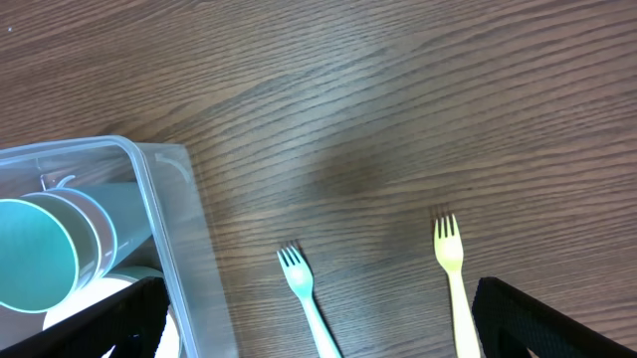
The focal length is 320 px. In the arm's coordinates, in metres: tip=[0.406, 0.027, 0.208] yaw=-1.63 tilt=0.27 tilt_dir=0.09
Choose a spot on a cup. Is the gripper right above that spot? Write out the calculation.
Cup: pixel (38, 254)
Spot straight below the gripper: (326, 179)
Offset right in the picture ≈ -0.188 m
Offset up in the picture ≈ -0.035 m
Picture right, in the arm's axes = (cos(yaw), sin(yaw)) = (cos(-1.63), sin(-1.63)) = (-0.059, -0.998)
Picture up, in the arm's axes = (-sin(yaw), cos(yaw)) = (0.998, -0.059)
Move = offset right · picture right + offset up · picture up = -0.188 · (-0.059, -0.998) + (-0.035) · (0.998, -0.059) = (-0.024, 0.190) m
New position = tip + move = (0.406, 0.027) + (-0.024, 0.190) = (0.382, 0.217) m
Distance to move = √((-0.024)² + 0.190²) = 0.192 m
Lined up (within 0.02 m)? 0.192 ≥ 0.02, so no
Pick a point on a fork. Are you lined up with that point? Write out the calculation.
Fork: pixel (300, 277)
Spot straight below the gripper: (326, 179)
Offset right in the picture ≈ -0.024 m
Offset up in the picture ≈ -0.097 m
Picture right, in the arm's axes = (cos(yaw), sin(yaw)) = (cos(-1.63), sin(-1.63)) = (-0.059, -0.998)
Picture up, in the arm's axes = (-sin(yaw), cos(yaw)) = (0.998, -0.059)
Move = offset right · picture right + offset up · picture up = -0.024 · (-0.059, -0.998) + (-0.097) · (0.998, -0.059) = (-0.095, 0.030) m
New position = tip + move = (0.406, 0.027) + (-0.095, 0.030) = (0.311, 0.057) m
Distance to move = √((-0.095)² + 0.030²) = 0.100 m
Lined up (within 0.02 m)? 0.100 ≥ 0.02, so no
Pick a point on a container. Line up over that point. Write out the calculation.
Container: pixel (90, 169)
Spot straight below the gripper: (326, 179)
Offset right in the picture ≈ -0.234 m
Offset up in the picture ≈ 0.006 m
Picture right, in the arm's axes = (cos(yaw), sin(yaw)) = (cos(-1.63), sin(-1.63)) = (-0.059, -0.998)
Picture up, in the arm's axes = (-sin(yaw), cos(yaw)) = (0.998, -0.059)
Move = offset right · picture right + offset up · picture up = -0.234 · (-0.059, -0.998) + 0.006 · (0.998, -0.059) = (0.020, 0.233) m
New position = tip + move = (0.406, 0.027) + (0.020, 0.233) = (0.426, 0.260) m
Distance to move = √(0.020² + 0.233²) = 0.234 m
Lined up to begin with (within 0.02 m)? 0.234 ≥ 0.02, so no
